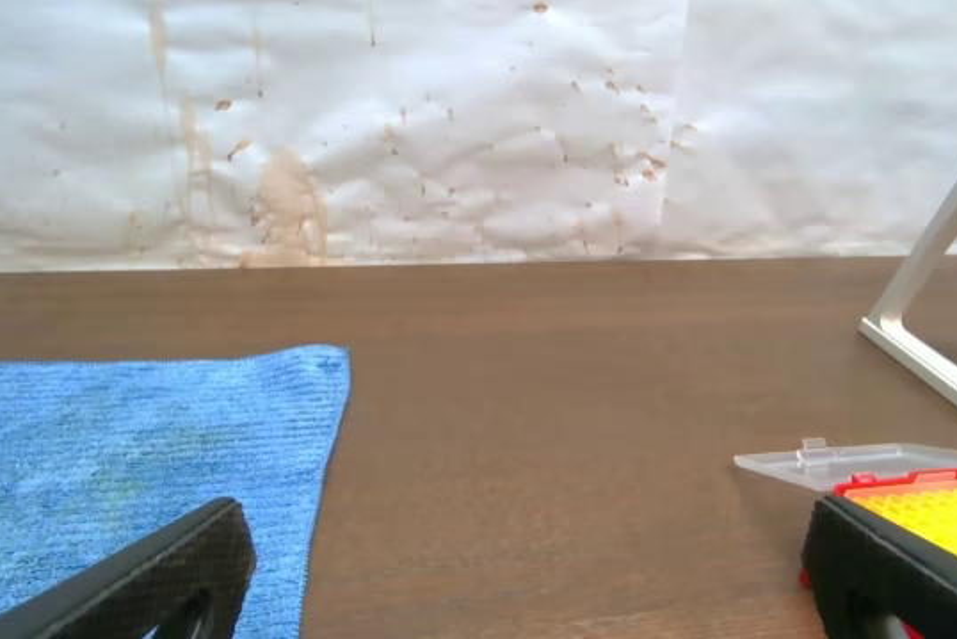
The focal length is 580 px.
Measured at the fingertips, my distance to the blue cloth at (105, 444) is 0.357 m.
